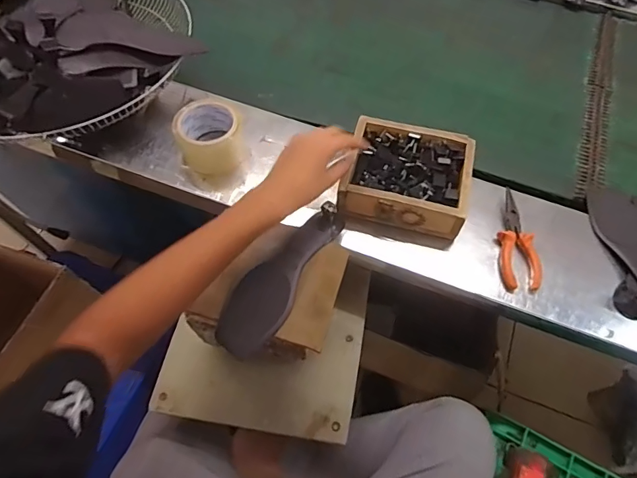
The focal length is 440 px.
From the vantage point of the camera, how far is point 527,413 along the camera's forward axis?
1216mm

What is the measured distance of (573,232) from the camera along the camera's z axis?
2.078ft

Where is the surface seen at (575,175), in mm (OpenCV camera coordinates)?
(434, -107, 703)

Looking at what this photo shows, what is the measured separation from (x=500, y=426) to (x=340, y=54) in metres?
0.74

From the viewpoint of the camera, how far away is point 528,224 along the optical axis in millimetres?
630

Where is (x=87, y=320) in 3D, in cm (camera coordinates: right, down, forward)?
(-21.2, 7.5, 42.6)

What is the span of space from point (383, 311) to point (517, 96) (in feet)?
2.38

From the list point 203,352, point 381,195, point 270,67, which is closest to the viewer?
point 381,195

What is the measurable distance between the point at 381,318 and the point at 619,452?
674 mm

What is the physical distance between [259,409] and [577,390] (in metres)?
1.10

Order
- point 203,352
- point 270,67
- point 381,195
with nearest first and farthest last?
point 381,195 → point 203,352 → point 270,67

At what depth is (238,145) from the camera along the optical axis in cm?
66.4

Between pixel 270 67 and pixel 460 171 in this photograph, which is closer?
pixel 460 171

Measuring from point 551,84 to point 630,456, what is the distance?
0.92 m

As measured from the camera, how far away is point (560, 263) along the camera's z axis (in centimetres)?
60.8

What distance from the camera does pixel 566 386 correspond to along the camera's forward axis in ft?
4.27

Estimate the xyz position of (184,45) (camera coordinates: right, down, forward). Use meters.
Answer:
(-0.214, -0.312, 0.708)

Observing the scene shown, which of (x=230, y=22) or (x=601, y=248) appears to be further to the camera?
(x=230, y=22)

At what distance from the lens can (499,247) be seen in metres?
0.61

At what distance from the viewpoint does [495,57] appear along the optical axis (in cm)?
84.0

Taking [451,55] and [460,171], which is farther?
[451,55]

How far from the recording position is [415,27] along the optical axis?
0.88 meters

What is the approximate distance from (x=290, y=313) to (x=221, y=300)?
3.70 inches
